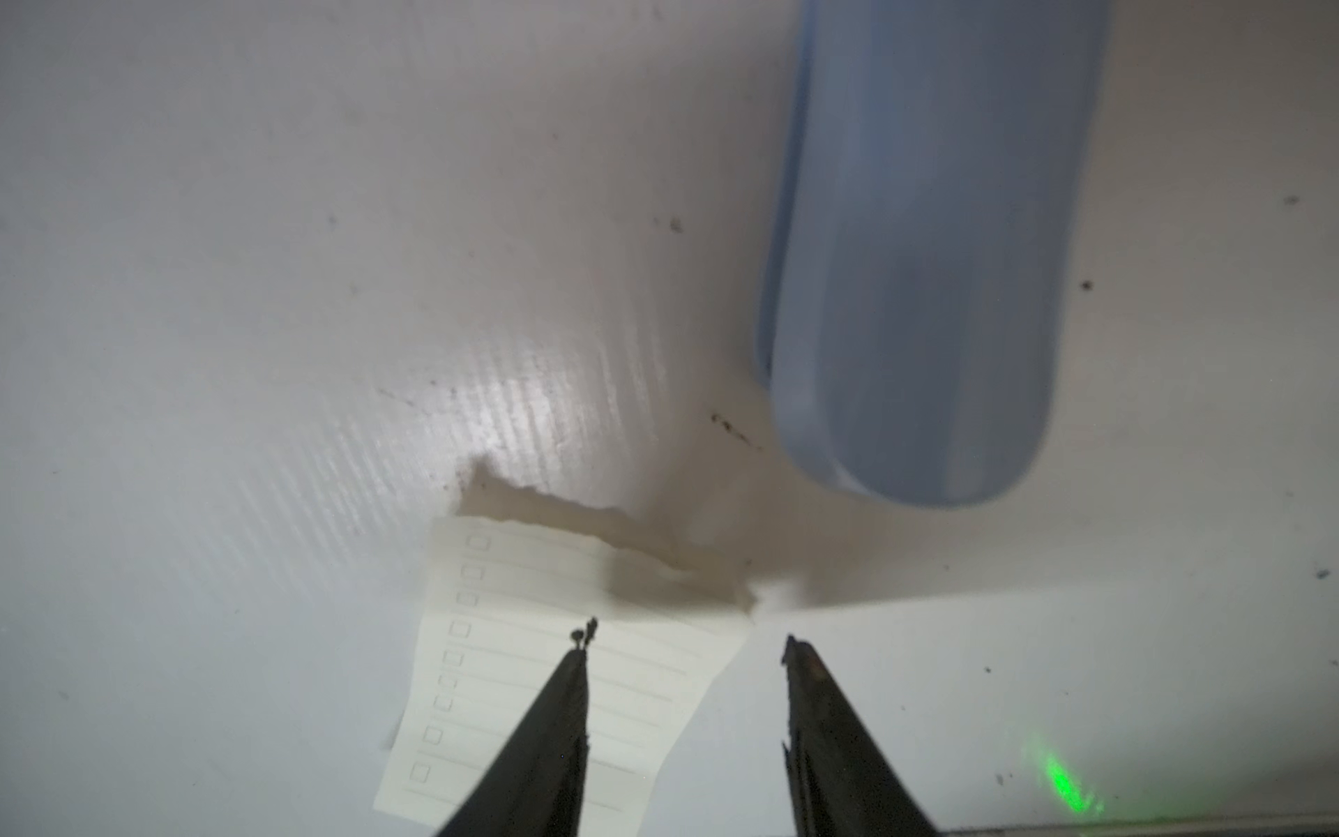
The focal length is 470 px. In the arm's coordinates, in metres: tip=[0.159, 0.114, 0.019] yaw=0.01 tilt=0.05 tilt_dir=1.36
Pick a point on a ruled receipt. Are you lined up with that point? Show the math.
Ruled receipt: pixel (518, 582)
Going straight down, the gripper lands at: (682, 608)
Error right in the picture: about -0.038 m
Error up in the picture: about 0.008 m
Picture right, in the arm's axes = (cos(yaw), sin(yaw)) = (cos(0.01), sin(0.01)) = (1.000, 0.010)
Picture up, in the arm's axes = (-sin(yaw), cos(yaw)) = (-0.010, 1.000)
Move = error right * picture right + error up * picture up = -0.038 * (1.000, 0.010) + 0.008 * (-0.010, 1.000) = (-0.038, 0.008) m
Goal = tip + move = (0.159, 0.114) + (-0.038, 0.008) = (0.121, 0.122) m
Distance to move = sqrt((-0.038)^2 + 0.008^2) = 0.039 m
Lined up (within 0.02 m)? 0.039 >= 0.02, so no
